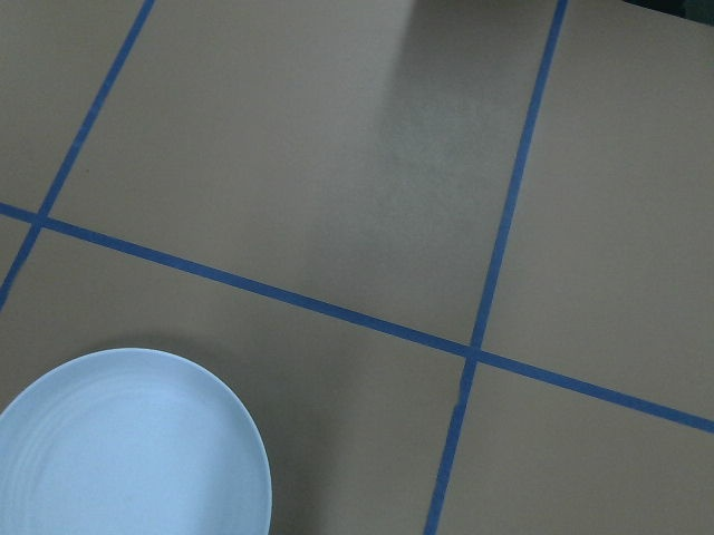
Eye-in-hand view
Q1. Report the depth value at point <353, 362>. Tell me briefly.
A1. I'd estimate 0.439 metres.

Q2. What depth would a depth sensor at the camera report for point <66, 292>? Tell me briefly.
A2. Around 0.447 metres.

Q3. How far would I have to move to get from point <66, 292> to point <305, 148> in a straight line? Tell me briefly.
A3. I'd say 0.246 metres.

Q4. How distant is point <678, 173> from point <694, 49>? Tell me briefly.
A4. The distance is about 0.143 metres.

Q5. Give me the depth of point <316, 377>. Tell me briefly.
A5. That's 0.436 metres.

